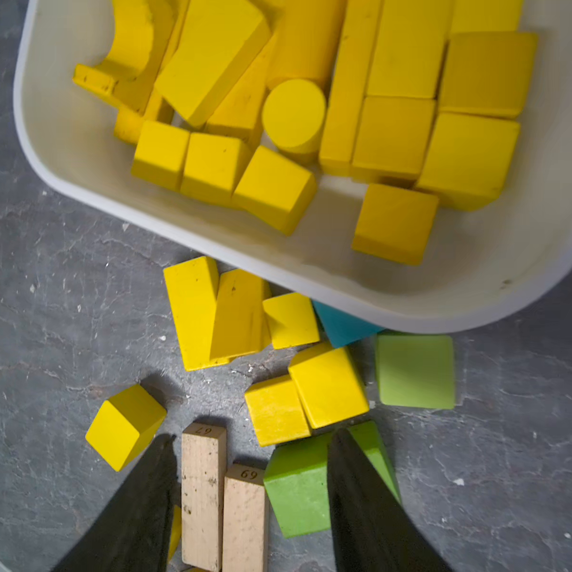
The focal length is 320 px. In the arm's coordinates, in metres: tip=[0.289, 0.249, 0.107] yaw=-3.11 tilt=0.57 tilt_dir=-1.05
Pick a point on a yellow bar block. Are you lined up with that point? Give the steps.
Yellow bar block: pixel (415, 22)
Going straight down, the gripper lands at: (293, 381)
Error right in the picture ≈ 0.058 m
Error up in the picture ≈ 0.156 m
Picture right, in the arm's axes = (cos(yaw), sin(yaw)) = (cos(-3.11), sin(-3.11)) = (-1.000, -0.032)
Picture up, in the arm's axes = (-sin(yaw), cos(yaw)) = (0.032, -1.000)
Move = error right · picture right + error up · picture up = 0.058 · (-1.000, -0.032) + 0.156 · (0.032, -1.000) = (-0.053, -0.158) m
New position = tip + move = (0.289, 0.249) + (-0.053, -0.158) = (0.236, 0.091) m
Distance to move = √((-0.053)² + (-0.158)²) = 0.167 m
Lined up (within 0.02 m)? 0.167 ≥ 0.02, so no
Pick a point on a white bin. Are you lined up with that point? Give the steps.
White bin: pixel (501, 253)
Going straight down, the gripper lands at: (293, 381)
Error right in the picture ≈ 0.085 m
Error up in the picture ≈ 0.060 m
Picture right, in the arm's axes = (cos(yaw), sin(yaw)) = (cos(-3.11), sin(-3.11)) = (-1.000, -0.032)
Picture up, in the arm's axes = (-sin(yaw), cos(yaw)) = (0.032, -1.000)
Move = error right · picture right + error up · picture up = 0.085 · (-1.000, -0.032) + 0.060 · (0.032, -1.000) = (-0.083, -0.063) m
New position = tip + move = (0.289, 0.249) + (-0.083, -0.063) = (0.206, 0.186) m
Distance to move = √((-0.083)² + (-0.063)²) = 0.104 m
Lined up (within 0.02 m)? 0.104 ≥ 0.02, so no
